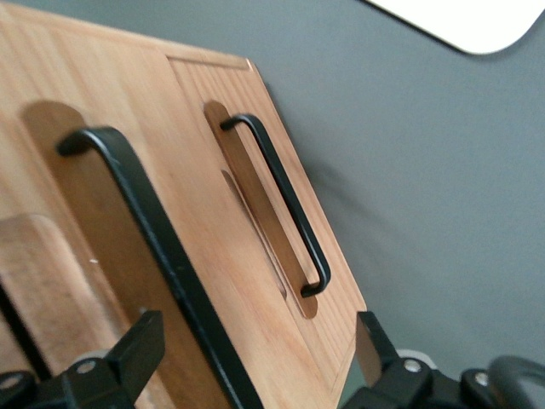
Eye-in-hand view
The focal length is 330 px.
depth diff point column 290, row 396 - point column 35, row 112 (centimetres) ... 8.4
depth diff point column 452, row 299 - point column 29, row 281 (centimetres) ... 24.8
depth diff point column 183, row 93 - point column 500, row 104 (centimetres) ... -5.9
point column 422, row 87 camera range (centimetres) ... 32.2
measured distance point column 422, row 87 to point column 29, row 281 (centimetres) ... 34.2
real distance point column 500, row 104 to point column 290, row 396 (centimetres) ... 30.8
